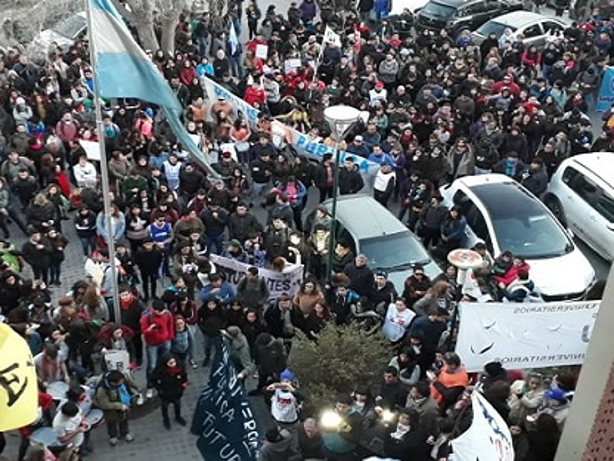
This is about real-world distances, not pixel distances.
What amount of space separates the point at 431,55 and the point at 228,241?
8636 millimetres

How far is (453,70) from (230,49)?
5.99 metres

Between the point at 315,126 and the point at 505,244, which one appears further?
the point at 315,126

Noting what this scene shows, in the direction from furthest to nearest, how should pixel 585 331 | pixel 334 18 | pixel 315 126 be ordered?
pixel 334 18
pixel 315 126
pixel 585 331

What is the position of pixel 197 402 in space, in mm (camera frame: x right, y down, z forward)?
(-1417, 2211, 11116)

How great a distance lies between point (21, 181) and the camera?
13.7 metres

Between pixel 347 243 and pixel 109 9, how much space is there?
17.2ft

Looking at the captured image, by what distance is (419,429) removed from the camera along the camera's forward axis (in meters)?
9.21

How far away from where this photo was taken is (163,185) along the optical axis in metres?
14.1

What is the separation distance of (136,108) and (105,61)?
673 centimetres

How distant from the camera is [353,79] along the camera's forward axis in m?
18.4

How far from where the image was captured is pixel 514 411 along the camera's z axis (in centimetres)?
984

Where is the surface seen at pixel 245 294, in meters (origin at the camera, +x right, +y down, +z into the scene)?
(-0.82, 0.85, 11.50)

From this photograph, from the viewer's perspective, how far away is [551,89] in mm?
18869

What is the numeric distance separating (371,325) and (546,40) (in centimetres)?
1268

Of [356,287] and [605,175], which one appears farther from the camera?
[605,175]

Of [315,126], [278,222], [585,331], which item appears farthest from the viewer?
[315,126]

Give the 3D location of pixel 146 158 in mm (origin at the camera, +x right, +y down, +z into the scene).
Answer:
(-2728, -1220, 14569)

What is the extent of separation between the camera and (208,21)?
23.2 m

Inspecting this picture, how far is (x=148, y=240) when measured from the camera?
12.7 m

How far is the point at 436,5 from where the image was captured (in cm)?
2469

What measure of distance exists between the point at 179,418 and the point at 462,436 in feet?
15.0

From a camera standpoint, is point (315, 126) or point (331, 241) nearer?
point (331, 241)
